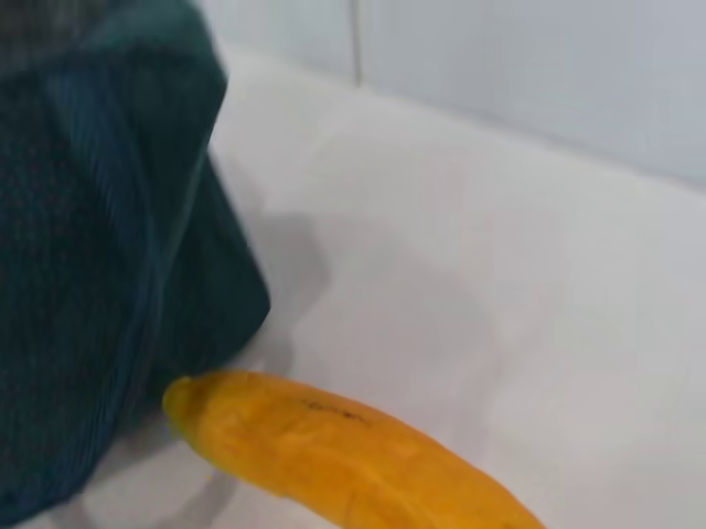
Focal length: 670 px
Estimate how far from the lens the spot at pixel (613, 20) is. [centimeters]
I'd say 33.4 cm.
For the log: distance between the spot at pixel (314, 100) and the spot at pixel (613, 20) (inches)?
approx 7.9 in
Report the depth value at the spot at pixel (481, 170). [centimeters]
It's roughly 39.9 cm from the lens.
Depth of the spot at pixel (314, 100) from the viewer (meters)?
About 0.458 m.
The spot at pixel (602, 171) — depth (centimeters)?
The spot at pixel (602, 171) sits about 39.1 cm away.
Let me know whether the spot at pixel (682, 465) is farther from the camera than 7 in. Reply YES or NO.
YES
